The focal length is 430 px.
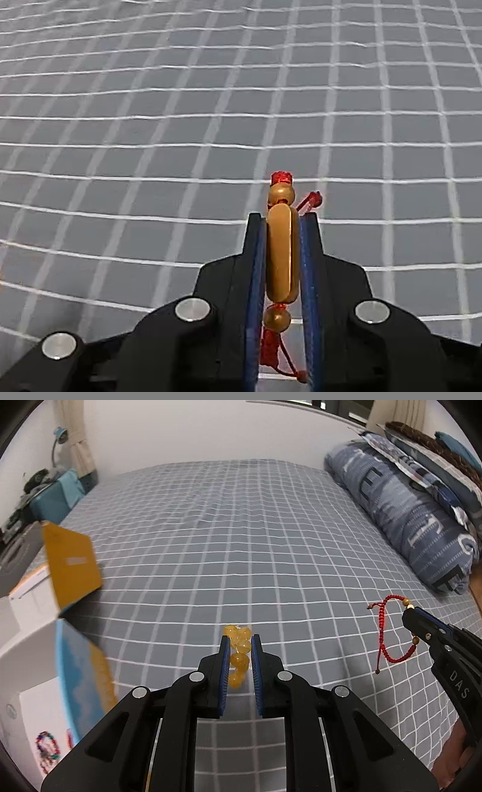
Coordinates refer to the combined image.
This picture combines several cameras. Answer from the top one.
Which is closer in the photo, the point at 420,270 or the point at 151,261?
the point at 420,270

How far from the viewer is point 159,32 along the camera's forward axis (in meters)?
0.483

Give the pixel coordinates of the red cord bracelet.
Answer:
(281, 261)

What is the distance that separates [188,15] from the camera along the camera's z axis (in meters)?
0.499

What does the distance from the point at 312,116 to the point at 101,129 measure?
19.9 centimetres

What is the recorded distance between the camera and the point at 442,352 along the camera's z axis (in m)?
0.063

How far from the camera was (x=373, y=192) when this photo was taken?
1.006 ft

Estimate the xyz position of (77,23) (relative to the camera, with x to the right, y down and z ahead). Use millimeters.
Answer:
(-234, -230, 531)

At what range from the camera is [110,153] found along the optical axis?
37.5 cm

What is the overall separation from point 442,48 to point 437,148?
145mm

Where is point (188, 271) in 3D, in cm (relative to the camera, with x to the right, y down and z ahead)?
(-3.7, 5.3, 29.4)

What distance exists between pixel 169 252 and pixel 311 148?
5.51 inches

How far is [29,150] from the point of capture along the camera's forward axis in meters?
0.392

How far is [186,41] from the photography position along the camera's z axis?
18.24 inches

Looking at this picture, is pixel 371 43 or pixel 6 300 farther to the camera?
pixel 371 43

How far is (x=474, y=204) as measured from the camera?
28.3 centimetres

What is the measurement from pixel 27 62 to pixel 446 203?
0.510 m

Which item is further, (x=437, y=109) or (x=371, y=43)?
(x=371, y=43)
